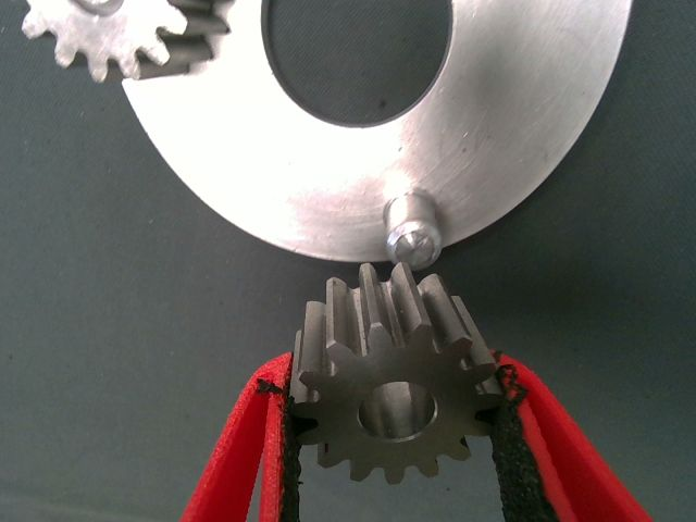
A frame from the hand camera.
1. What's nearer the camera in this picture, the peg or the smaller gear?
That's the smaller gear.
